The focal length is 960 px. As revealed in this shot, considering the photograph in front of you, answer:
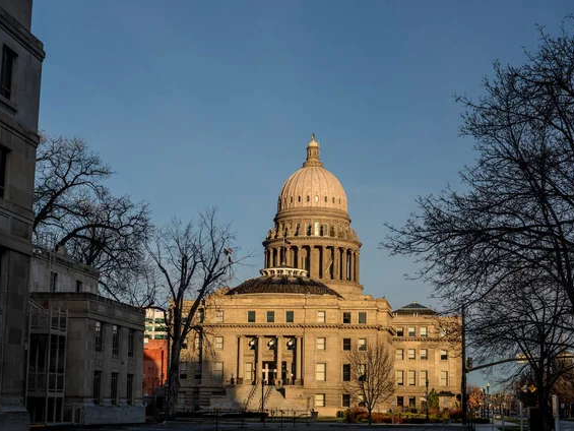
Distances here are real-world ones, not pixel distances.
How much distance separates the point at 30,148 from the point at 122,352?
24.3 m

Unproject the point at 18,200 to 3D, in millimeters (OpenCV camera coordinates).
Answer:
(-8955, -492, 32252)

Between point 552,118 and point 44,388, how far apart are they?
102 ft

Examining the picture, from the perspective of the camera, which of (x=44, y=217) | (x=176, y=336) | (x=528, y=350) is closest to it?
(x=528, y=350)

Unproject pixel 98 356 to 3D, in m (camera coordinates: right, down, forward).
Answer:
(-10.09, 7.51, 51.57)

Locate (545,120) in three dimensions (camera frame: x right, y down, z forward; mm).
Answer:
(6443, -2372, 24070)

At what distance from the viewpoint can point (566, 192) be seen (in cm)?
2632

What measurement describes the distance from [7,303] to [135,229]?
92.8 ft

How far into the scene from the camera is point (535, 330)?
129 ft

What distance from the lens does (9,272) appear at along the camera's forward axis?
31.4 m

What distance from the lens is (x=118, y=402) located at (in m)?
54.6

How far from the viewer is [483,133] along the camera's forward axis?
26059 millimetres

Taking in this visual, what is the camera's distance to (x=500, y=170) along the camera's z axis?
26.1 m

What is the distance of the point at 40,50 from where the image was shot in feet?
112

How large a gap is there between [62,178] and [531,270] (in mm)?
36219

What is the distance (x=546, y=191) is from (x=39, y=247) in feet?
111

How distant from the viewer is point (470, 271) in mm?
24795

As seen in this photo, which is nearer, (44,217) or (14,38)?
(14,38)

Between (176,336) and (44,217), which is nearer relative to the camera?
(44,217)

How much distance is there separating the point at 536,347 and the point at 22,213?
30.9 meters

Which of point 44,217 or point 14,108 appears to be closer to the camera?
point 14,108

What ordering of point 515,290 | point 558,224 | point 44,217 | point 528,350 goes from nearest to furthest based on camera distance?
point 558,224 < point 515,290 < point 528,350 < point 44,217

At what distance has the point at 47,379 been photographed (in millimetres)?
46355
